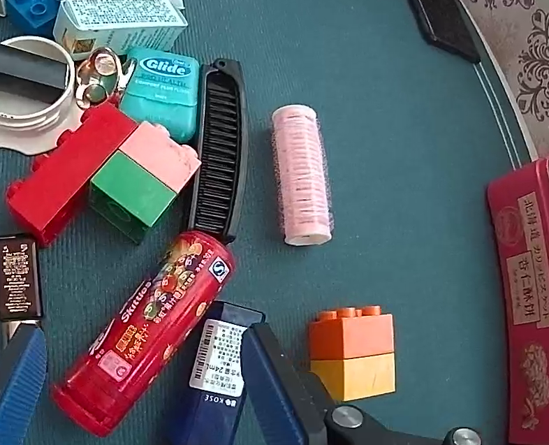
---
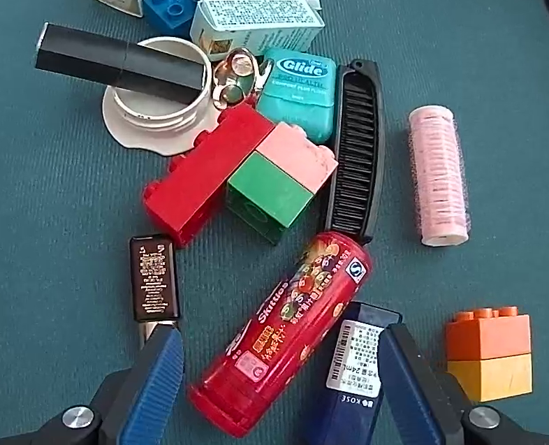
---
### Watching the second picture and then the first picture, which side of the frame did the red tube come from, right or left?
Right.

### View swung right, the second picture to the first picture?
Yes.

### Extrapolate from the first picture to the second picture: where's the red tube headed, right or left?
Right.

